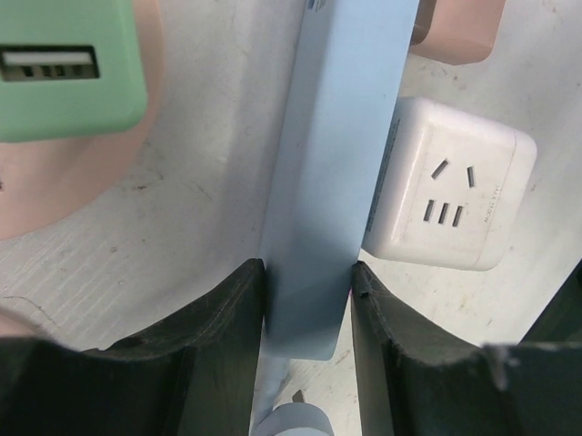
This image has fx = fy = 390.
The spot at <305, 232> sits 12.7 cm from the camera.
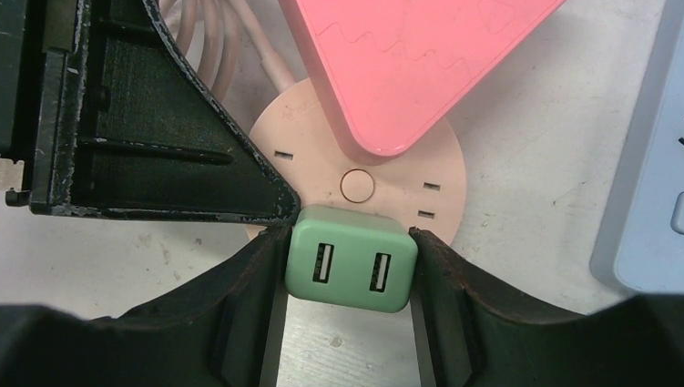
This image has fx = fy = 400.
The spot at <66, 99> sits 11.5 cm from the camera.
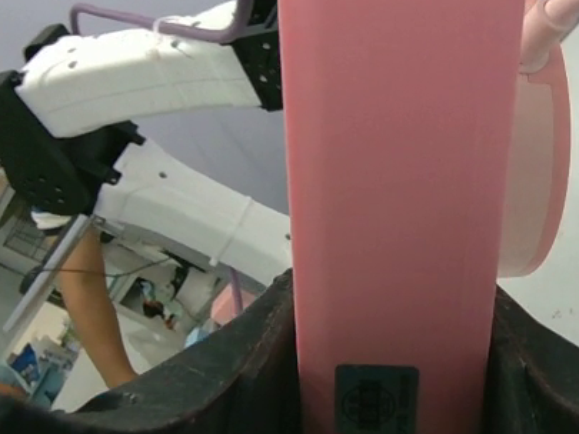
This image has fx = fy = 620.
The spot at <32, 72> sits 47.7 cm from the camera.
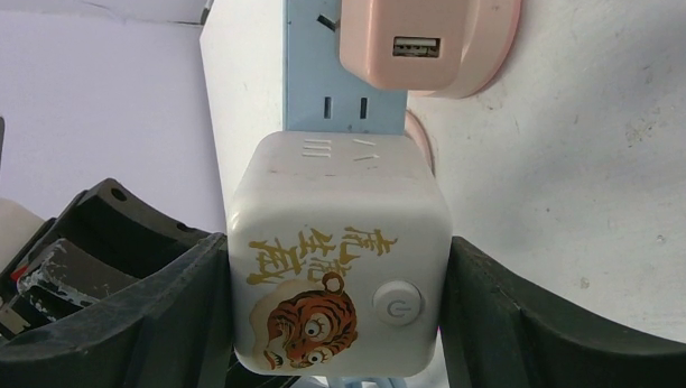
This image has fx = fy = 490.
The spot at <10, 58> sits 74.1 cm from the camera.
